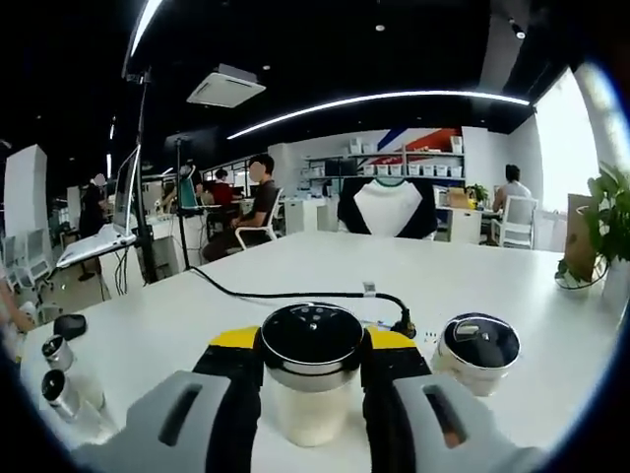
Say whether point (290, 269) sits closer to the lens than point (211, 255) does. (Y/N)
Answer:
Y
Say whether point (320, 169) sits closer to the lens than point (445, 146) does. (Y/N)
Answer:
N
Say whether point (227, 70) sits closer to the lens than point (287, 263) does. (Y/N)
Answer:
N
